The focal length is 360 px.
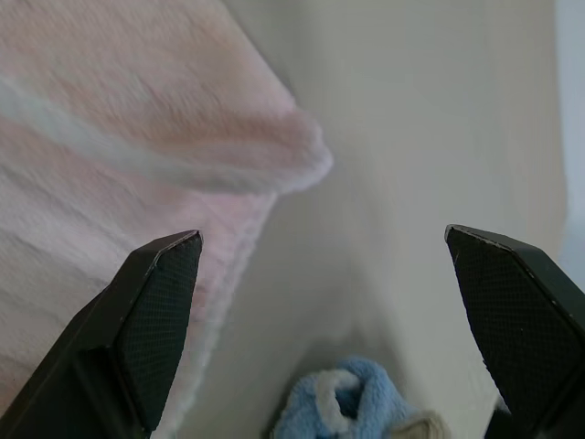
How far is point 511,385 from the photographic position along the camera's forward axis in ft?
0.240

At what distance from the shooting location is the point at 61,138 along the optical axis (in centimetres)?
9.0

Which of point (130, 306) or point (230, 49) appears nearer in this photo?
point (130, 306)

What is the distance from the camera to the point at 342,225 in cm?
17.5

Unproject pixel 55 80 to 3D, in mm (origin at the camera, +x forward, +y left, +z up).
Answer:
(88, 57, 34)

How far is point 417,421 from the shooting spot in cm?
14.8

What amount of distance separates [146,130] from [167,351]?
0.063m

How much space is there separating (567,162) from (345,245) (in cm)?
53.2

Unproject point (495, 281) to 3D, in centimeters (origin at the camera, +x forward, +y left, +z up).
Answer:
(7.9, -4.6, -1.4)

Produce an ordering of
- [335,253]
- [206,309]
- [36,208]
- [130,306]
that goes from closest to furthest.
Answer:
[130,306]
[36,208]
[206,309]
[335,253]

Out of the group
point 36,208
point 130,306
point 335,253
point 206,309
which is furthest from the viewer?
point 335,253

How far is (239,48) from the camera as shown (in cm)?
12.7

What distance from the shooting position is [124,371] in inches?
2.37

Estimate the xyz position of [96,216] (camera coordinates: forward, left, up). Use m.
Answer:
(0.097, 0.052, 0.000)

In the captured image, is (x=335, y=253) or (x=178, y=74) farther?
(x=335, y=253)

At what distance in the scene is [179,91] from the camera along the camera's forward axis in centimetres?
11.2

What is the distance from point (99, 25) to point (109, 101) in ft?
0.065

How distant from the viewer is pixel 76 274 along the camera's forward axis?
0.311ft

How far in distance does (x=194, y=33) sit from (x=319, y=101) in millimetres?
61

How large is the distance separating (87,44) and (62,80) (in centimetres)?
1.2

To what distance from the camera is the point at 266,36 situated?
0.444ft

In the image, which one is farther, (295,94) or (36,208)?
(295,94)

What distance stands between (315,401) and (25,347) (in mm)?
106
